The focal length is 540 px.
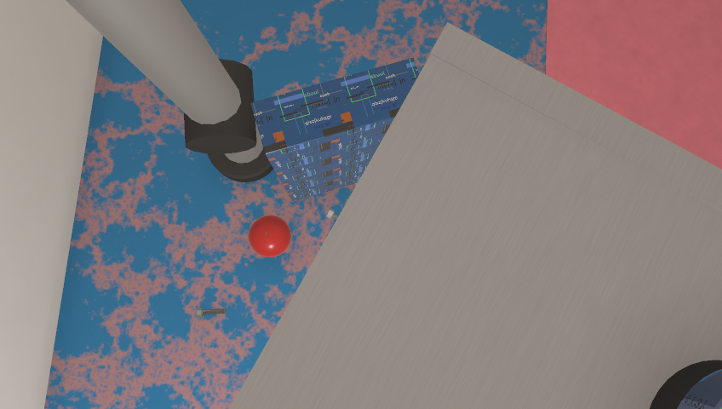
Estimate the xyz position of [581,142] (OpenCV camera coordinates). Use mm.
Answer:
(90, -25, 220)

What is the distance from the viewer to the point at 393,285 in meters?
0.208

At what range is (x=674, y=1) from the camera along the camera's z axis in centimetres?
190.7

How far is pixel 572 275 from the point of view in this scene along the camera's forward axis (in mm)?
211

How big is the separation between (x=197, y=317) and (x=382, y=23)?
0.557 metres

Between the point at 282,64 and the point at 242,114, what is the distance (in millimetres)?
271

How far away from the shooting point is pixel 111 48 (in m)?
0.872

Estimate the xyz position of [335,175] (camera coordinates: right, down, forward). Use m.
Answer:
(-0.036, -0.041, 0.742)

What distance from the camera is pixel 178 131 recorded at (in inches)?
33.68

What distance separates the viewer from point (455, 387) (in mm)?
203

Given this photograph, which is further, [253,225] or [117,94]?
[117,94]

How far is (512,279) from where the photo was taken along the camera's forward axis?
0.690 ft

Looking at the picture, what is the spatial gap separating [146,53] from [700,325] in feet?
1.343

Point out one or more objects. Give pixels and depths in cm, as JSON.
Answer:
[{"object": "bolt", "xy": [203, 312], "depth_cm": 80.6}, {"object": "box", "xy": [331, 127], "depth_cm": 54.4}]

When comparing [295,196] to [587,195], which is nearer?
[587,195]

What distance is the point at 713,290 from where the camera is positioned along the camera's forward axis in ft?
0.697

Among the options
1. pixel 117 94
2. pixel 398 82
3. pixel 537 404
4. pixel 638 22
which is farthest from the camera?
pixel 638 22

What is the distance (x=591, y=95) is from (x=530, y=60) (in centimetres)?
108.3
